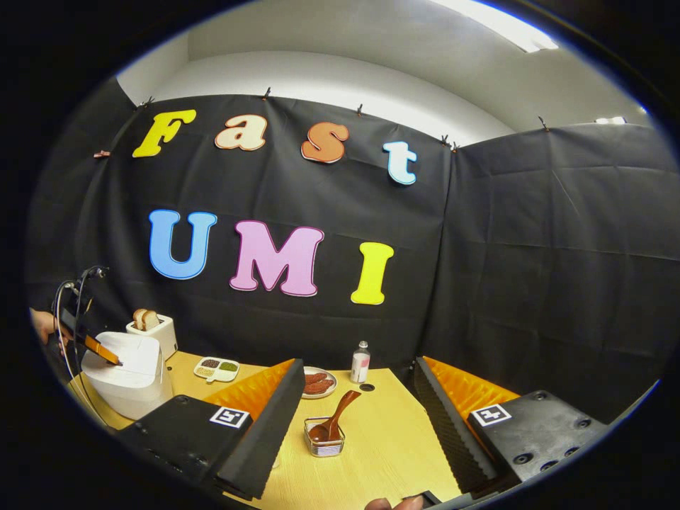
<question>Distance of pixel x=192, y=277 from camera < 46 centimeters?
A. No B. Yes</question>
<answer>A.</answer>
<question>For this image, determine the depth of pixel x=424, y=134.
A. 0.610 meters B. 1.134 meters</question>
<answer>B.</answer>
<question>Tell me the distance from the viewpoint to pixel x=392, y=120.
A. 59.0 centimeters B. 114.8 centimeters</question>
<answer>B.</answer>
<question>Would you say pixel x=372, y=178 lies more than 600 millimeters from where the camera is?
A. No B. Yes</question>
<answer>B.</answer>
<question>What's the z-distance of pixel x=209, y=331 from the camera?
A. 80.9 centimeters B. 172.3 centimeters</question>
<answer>A.</answer>
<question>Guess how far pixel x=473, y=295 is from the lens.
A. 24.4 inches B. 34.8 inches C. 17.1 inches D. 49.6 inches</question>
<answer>B.</answer>
